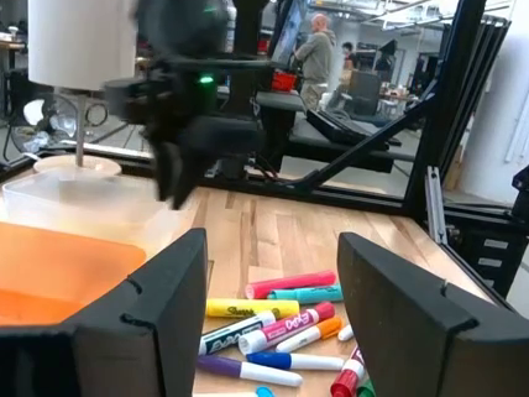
Suppose the yellow marker seen at x=228, y=308 stays put and the white-capped orange marker seen at x=318, y=333 is blown away from it. Would the white-capped orange marker seen at x=318, y=333 drift to the right in the photo?
a. no b. yes
Answer:
b. yes
For the yellow marker seen at x=228, y=308 to have a larger x coordinate than the red highlighter seen at x=324, y=278, which way must the x-axis increase across the image: left or right?
a. right b. left
Answer:
b. left
Would a gripper starting at the right edge of the image have more or less risk of hitting the red marker seen at x=351, y=374 than one at the left edge?
a. less b. more
Answer:
b. more
